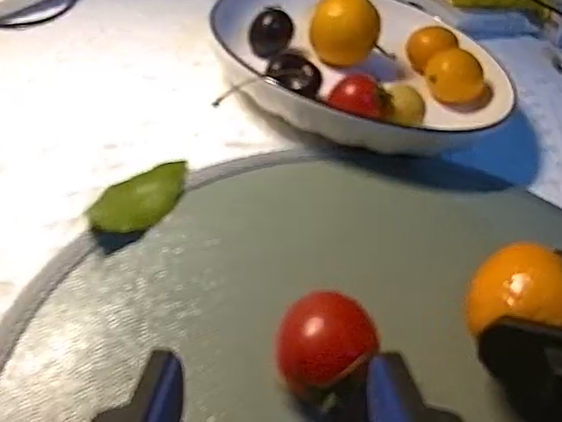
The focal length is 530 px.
(1) Estimate the red cherry tomato located at (326, 338)'s real width, not how big it looks in the image.
Solution: about 1.1 in
(2) How far from the camera would you say the white plate located at (240, 3) is?
Solution: about 11.6 in
(3) Which is the far one, the orange located at (527, 280) or the small leaf?
Solution: the small leaf
(4) How far apart, point to point, are the orange located at (527, 280) and the white plate located at (240, 3)?
Solution: about 9.4 in
